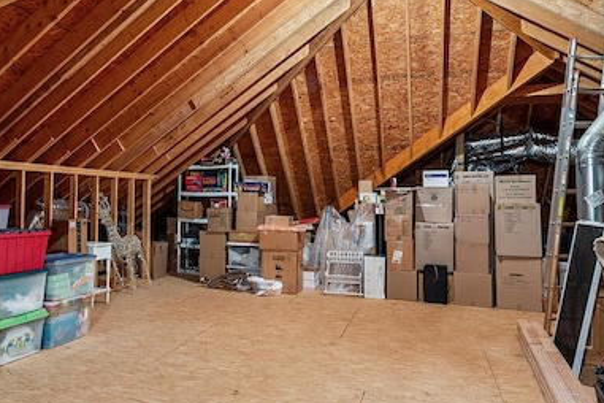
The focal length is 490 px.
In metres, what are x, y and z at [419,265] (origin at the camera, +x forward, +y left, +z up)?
(6.21, -1.39, -0.77)

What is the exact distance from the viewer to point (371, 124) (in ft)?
22.9

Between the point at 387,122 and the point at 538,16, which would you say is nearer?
the point at 538,16

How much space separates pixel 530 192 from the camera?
5.88 meters

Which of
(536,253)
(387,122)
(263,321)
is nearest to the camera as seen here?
(263,321)

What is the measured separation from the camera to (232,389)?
118 inches

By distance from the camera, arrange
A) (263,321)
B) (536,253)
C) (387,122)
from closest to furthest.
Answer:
(263,321) < (536,253) < (387,122)

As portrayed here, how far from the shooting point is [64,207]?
5.99 meters

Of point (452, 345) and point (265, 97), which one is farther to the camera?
point (265, 97)

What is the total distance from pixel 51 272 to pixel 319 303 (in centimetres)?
302

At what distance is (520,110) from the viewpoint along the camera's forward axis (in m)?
7.30

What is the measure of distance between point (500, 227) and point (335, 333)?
2574 millimetres

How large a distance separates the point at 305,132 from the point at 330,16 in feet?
6.98

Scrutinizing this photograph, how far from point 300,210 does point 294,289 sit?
2.13m

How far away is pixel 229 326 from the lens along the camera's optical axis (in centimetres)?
451

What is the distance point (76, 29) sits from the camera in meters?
3.21

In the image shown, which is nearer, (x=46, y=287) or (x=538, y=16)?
(x=46, y=287)

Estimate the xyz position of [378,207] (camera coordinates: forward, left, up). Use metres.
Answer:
(6.67, -0.98, -0.06)

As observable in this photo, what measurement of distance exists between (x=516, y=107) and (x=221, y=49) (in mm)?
4692

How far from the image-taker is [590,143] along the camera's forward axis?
14.2ft

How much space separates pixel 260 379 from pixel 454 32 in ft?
15.4

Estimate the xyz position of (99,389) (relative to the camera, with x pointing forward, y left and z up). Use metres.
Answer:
(2.89, 1.23, -1.13)

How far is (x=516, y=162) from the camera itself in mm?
7192
